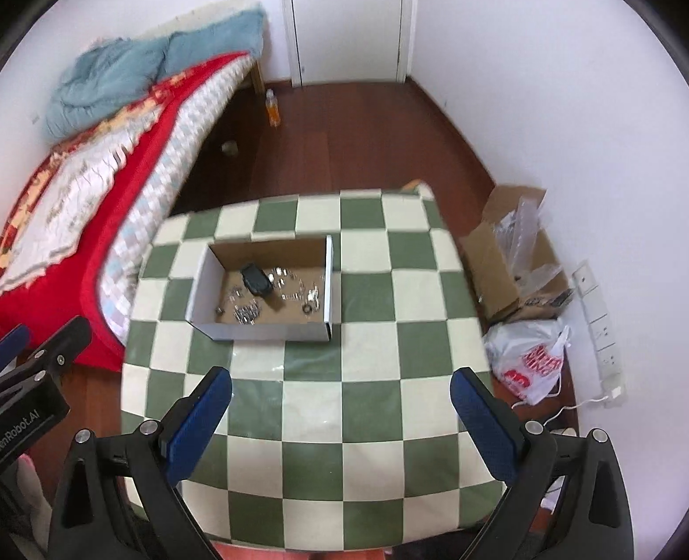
(1) Find the distance between the spot at pixel <394, 441> and the camera. Give it in cm. Roughly is fine. Just the number.
Solution: 28
(2) Find the distance between the spot at pixel <217, 358> and the camera. Give it in cm. Roughly is fine. Just the number.
Solution: 34
(3) Find the distance between the spot at pixel <169, 182> and the camera. Give it in cm. Roughly is fine. Just the number.
Solution: 55
(4) Find the distance between the spot at pixel <438, 136> and the camera. Give it in cm. Roughly is fine. Just the number.
Solution: 135
(5) Find the distance between the spot at pixel <364, 170> and the camera. Give it in cm. Roughly is fine. Just the number.
Solution: 117
(6) Find the distance between the spot at pixel <459, 499> and the camera. Give it in cm. Roughly is fine. Just the number.
Solution: 24
